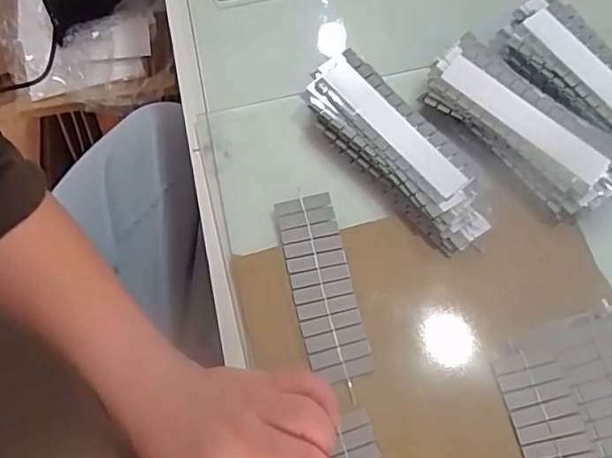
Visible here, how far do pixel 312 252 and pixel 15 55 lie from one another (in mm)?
568

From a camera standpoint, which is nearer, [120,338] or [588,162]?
[120,338]

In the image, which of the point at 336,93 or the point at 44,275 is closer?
the point at 44,275

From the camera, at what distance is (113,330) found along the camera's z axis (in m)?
0.340

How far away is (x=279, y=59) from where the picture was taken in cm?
66.9

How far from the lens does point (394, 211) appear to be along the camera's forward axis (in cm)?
40.4

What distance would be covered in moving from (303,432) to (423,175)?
0.605ft

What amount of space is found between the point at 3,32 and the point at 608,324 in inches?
29.71

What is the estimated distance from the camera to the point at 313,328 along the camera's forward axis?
0.374m

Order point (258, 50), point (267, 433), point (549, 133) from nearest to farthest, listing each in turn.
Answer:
point (267, 433) → point (549, 133) → point (258, 50)

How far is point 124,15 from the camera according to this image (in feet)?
2.440

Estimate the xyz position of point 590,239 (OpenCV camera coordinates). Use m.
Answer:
(0.198, 0.007, 0.402)

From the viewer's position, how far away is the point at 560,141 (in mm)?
389

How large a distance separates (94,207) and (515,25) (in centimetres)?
39.0

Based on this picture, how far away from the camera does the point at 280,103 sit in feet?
1.421

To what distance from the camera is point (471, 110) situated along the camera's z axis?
407 millimetres

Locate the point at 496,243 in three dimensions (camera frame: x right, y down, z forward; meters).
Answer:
(0.129, 0.010, 0.392)

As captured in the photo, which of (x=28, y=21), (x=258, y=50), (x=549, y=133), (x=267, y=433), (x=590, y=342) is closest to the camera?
(x=267, y=433)

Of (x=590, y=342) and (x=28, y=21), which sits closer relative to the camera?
(x=590, y=342)

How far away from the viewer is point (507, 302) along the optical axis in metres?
0.378

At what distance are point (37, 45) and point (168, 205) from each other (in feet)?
1.169

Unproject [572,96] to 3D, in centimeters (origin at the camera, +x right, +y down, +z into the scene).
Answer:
(18.9, -9.4, 41.0)

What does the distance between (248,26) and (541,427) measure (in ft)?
1.620
